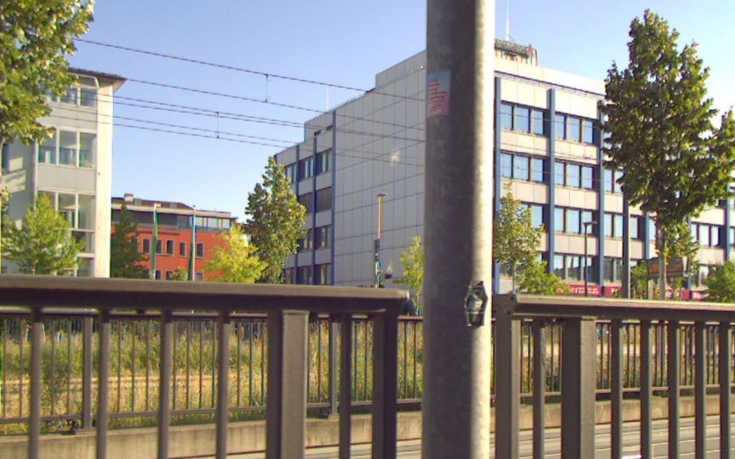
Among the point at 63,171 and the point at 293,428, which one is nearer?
the point at 293,428

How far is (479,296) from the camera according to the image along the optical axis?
1.96 meters

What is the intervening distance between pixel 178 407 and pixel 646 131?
31.8 ft

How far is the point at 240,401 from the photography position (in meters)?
7.31

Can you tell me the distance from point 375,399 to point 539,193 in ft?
162

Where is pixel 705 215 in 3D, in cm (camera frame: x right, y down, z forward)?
(2848, -96, 6642)

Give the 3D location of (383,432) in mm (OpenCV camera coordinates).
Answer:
(160, 2002, 7727)

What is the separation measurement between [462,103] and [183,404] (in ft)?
18.7

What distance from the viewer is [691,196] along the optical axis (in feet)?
41.6

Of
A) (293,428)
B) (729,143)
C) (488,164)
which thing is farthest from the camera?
(729,143)

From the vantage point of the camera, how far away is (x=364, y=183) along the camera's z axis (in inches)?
2281

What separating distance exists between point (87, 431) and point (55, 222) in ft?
97.1

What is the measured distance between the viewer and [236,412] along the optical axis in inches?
302

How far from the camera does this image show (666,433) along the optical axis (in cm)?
1023

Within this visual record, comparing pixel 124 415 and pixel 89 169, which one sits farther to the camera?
pixel 89 169

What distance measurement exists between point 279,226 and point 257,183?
5.63 feet

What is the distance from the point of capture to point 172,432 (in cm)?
665

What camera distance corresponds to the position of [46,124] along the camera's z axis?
7.99 m

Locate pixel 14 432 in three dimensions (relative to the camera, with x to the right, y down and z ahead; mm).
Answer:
(-2871, 1580, 5985)

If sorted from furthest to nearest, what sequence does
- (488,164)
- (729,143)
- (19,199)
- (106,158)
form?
(106,158)
(19,199)
(729,143)
(488,164)

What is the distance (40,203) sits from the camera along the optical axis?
33.8 m

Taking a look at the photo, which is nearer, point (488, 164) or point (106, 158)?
point (488, 164)

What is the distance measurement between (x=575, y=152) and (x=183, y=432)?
55141 millimetres
